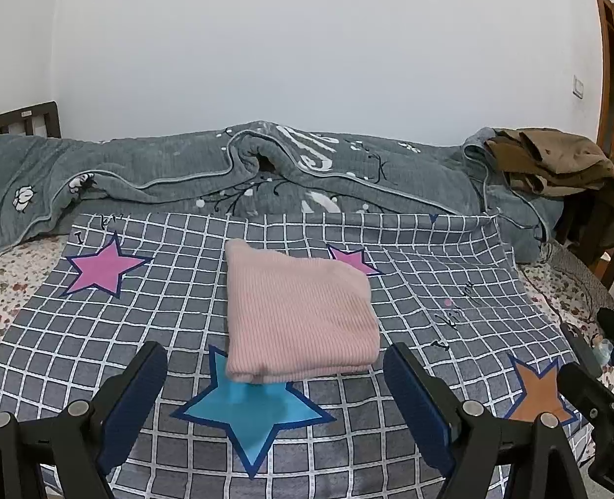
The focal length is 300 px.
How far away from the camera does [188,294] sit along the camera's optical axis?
45.7 centimetres

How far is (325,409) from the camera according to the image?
308mm

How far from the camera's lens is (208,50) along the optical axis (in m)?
0.82

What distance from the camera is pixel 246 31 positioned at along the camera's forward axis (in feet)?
2.62

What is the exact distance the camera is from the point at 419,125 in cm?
97.2

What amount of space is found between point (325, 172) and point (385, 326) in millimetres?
404

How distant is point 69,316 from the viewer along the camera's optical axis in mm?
348

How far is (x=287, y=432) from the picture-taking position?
0.920 ft

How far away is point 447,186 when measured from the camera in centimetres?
72.7

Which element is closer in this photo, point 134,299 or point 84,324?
point 84,324

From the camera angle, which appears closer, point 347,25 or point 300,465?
point 300,465

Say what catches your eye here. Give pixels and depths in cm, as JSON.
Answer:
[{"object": "pink knit garment", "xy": [299, 315], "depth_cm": 36.1}, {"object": "checked sheet", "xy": [131, 315], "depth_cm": 38.6}]

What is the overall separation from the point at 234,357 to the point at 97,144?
0.76m

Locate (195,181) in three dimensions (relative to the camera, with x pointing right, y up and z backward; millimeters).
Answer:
(-245, 155, -635)

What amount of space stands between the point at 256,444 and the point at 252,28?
3.532ft

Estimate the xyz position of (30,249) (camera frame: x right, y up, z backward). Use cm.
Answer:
(-64.7, 0.9, -49.3)

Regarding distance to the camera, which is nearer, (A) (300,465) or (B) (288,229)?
(A) (300,465)

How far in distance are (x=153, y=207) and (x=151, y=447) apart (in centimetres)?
50.5
